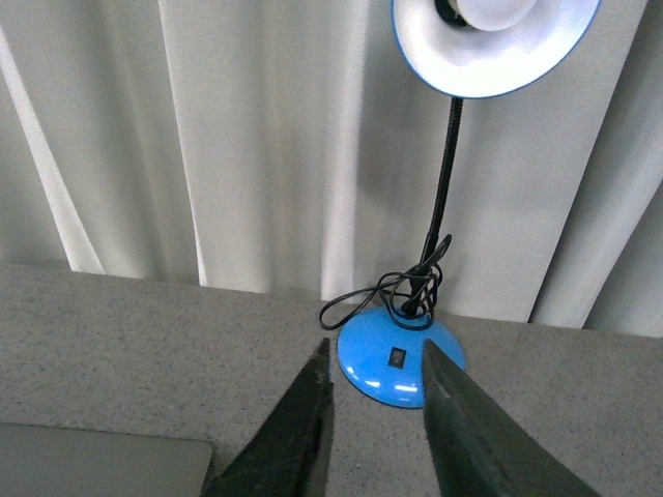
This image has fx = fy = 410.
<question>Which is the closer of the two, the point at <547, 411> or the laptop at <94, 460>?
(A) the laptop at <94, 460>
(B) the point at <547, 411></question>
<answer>(A)</answer>
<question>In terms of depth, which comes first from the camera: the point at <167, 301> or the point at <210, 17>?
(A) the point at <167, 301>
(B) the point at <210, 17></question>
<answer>(B)</answer>
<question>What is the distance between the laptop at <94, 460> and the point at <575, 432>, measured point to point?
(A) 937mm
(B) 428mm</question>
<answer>(B)</answer>
